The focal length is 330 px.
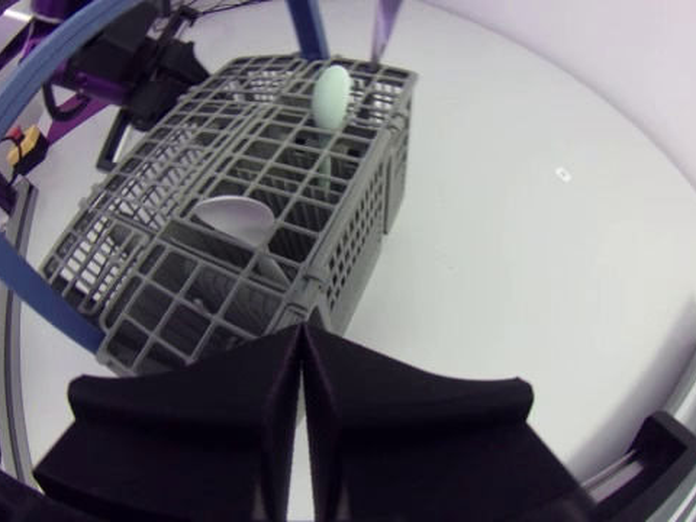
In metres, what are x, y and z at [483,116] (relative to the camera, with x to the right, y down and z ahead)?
(0.166, -0.167, 0.342)

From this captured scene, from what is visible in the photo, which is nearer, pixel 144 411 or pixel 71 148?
pixel 144 411

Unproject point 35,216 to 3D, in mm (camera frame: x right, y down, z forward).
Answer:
(-463, -60, 323)

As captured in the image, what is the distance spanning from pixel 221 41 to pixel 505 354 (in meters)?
0.723

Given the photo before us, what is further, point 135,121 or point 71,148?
point 71,148

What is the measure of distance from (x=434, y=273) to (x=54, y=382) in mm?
359

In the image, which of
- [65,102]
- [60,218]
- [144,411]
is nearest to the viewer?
[144,411]

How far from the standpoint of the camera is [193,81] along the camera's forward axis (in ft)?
0.687

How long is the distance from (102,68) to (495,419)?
0.268 metres

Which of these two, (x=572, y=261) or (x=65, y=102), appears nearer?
(x=572, y=261)

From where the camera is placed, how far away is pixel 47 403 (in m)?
0.191

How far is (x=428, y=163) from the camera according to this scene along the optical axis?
30.6cm

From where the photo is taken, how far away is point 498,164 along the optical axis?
301 mm

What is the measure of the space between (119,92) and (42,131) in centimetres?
65.7

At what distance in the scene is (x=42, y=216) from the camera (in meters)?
0.320

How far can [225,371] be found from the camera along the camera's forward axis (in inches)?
2.26

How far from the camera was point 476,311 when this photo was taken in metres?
0.229

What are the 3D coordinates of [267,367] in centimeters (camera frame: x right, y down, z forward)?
(-1.6, 2.2, 6.3)

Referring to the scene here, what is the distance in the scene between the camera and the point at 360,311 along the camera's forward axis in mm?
236

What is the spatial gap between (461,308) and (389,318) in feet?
0.179

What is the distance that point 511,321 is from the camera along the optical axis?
0.222m

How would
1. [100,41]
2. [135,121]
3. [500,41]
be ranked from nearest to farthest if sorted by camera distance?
[100,41] < [135,121] < [500,41]

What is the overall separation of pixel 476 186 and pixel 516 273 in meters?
0.093
